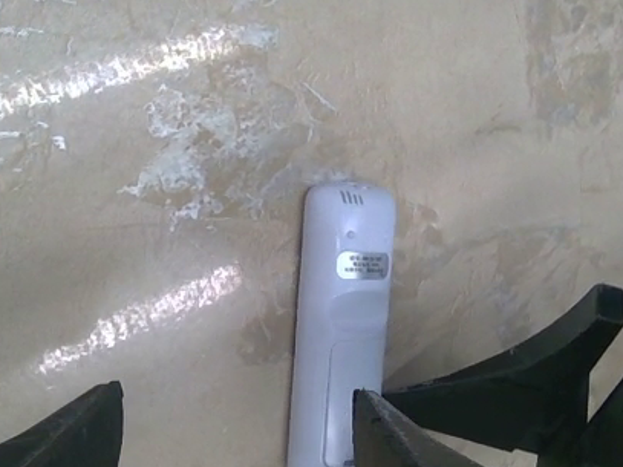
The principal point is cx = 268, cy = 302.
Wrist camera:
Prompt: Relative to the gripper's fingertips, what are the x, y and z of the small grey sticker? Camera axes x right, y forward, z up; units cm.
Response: (4.6, 11.3, 4.0)

